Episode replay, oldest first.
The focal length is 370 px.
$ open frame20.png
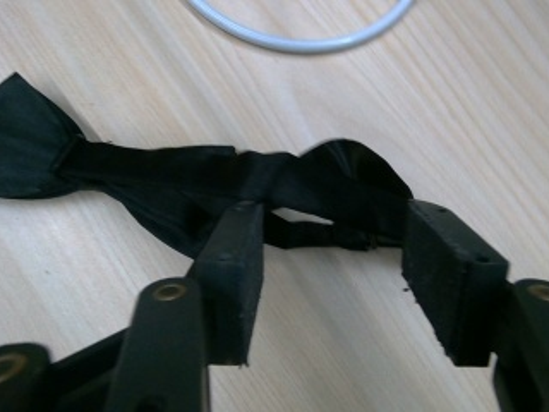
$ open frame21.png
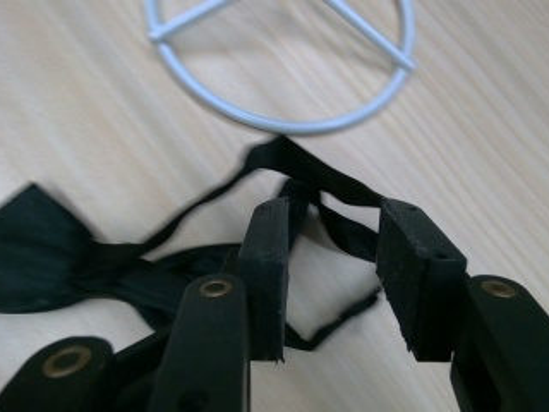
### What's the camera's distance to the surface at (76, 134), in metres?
About 0.160 metres.

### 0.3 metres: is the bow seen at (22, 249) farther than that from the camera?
No.

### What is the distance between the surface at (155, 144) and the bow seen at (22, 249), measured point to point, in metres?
About 0.062 metres.

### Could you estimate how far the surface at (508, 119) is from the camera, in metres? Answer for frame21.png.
About 0.197 metres.

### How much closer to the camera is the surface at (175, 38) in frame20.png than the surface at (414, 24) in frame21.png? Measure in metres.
0.031 metres.

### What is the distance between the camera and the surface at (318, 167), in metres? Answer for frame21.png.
About 0.166 metres.

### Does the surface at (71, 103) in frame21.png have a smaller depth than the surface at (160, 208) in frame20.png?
No.

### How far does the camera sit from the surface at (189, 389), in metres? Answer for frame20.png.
About 0.049 metres.

